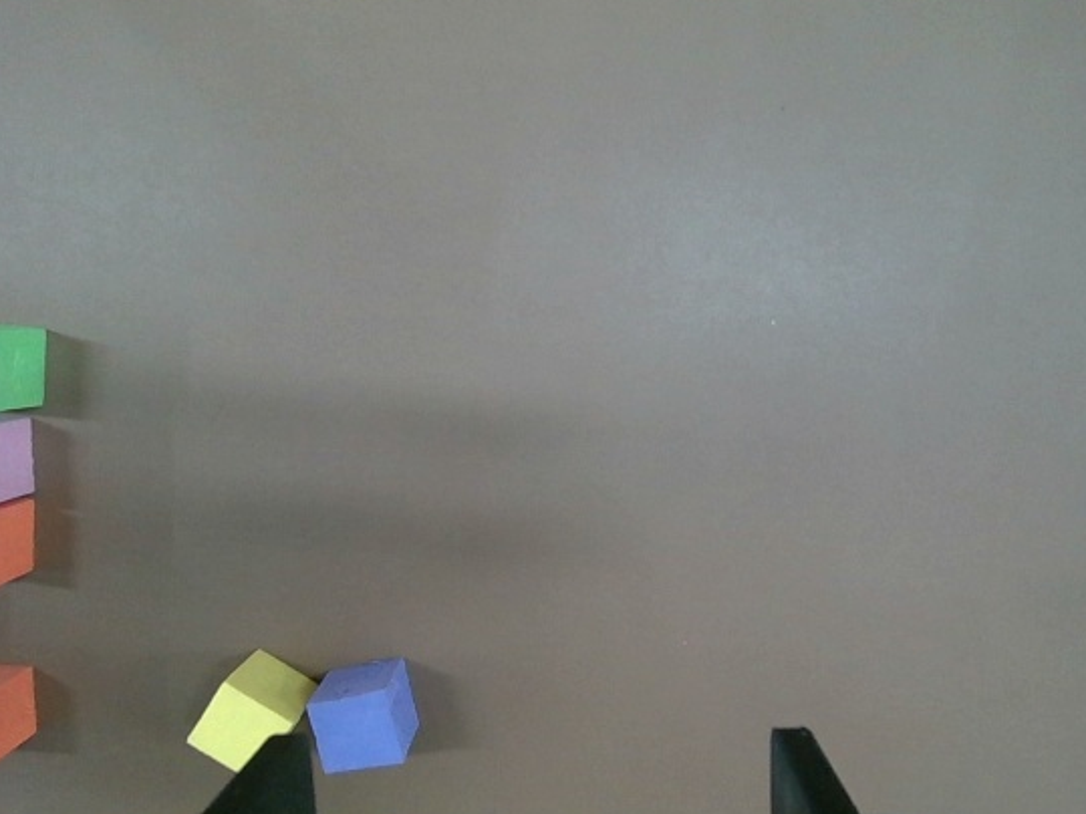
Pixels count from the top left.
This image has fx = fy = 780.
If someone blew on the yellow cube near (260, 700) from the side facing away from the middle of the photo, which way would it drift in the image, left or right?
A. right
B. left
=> A
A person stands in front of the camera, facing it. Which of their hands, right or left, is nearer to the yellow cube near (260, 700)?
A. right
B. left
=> A
